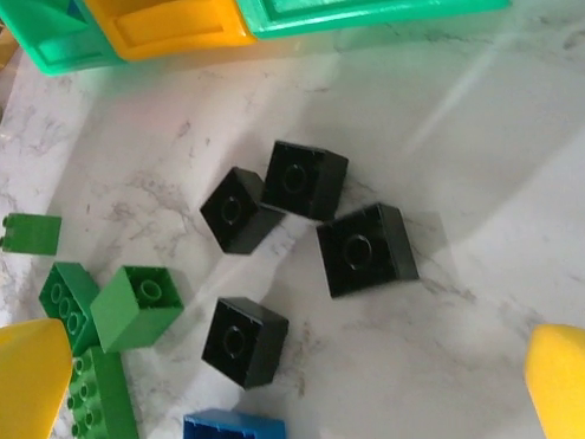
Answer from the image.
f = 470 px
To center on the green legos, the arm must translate left.
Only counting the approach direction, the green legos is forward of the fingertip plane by 12.5 cm.
